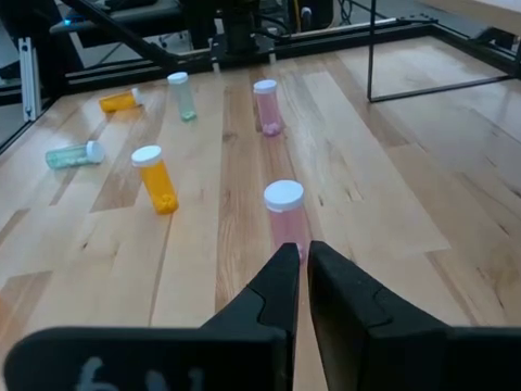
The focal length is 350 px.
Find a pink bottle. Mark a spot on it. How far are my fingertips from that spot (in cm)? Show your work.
Where the fingertips would meet: at (304, 256), depth: about 10.9 cm
Pink bottle: at (283, 221), depth: about 23.3 cm
Forward = object depth - fingertip depth = 23.3 - 10.9 = 12.4 cm
Right of the fingertips: about -0.2 cm
Down from the fingertips: about -0.2 cm
Distance = sqrt(forward^2 + right^2 + down^2) = sqrt(12.4^2 + (-0.2)^2 + (-0.2)^2) = 12.4 cm
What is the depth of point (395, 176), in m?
0.333
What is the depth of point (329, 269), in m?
0.082
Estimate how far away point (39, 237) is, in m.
0.331
